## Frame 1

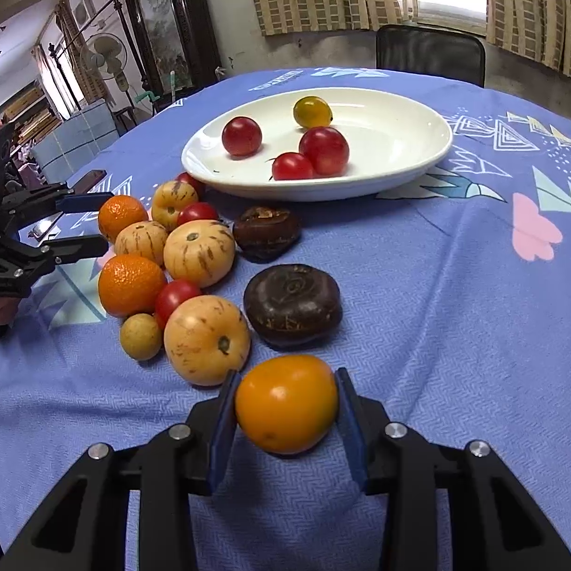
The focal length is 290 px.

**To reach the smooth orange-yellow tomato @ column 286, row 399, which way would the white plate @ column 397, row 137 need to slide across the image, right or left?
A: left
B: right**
A

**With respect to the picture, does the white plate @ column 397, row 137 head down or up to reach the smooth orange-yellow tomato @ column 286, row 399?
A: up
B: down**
B

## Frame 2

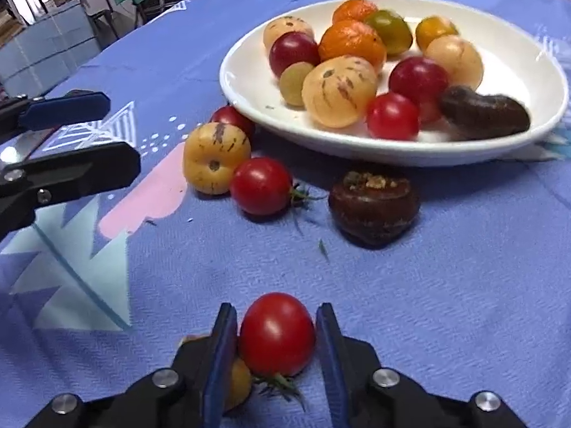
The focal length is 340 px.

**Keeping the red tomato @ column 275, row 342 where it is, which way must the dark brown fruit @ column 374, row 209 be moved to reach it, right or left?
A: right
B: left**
B

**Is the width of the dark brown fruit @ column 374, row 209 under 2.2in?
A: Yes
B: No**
A

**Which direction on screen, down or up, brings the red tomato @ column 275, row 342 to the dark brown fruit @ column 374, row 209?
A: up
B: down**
A

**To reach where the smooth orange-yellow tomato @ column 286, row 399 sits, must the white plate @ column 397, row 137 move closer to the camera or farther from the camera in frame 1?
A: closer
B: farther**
A

